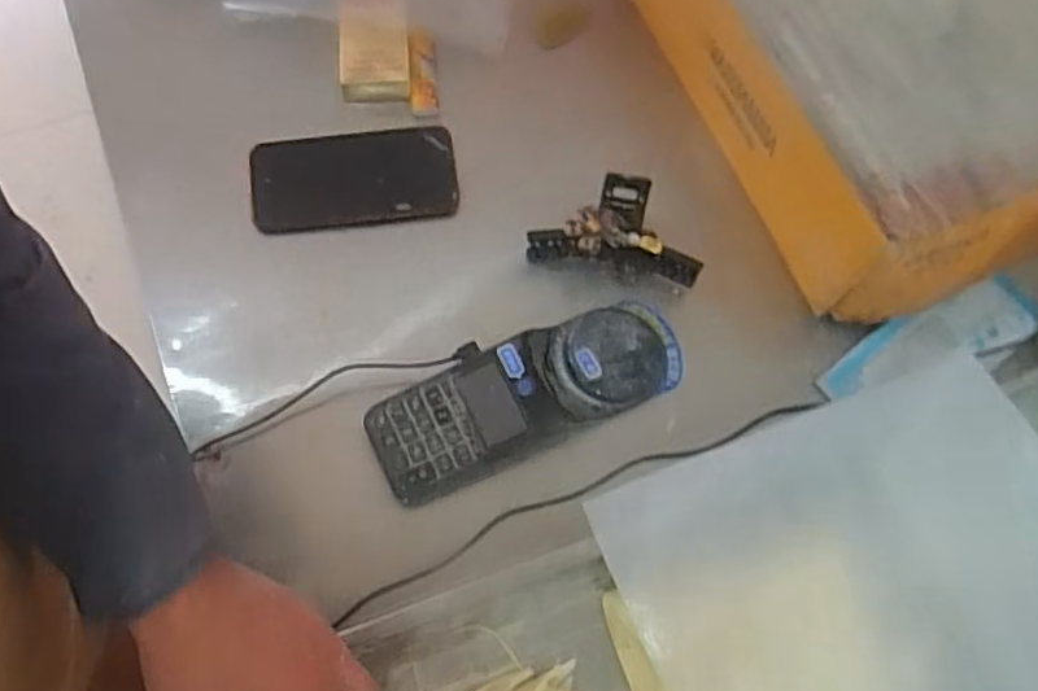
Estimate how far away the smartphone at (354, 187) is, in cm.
59.8
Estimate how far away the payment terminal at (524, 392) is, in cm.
54.4
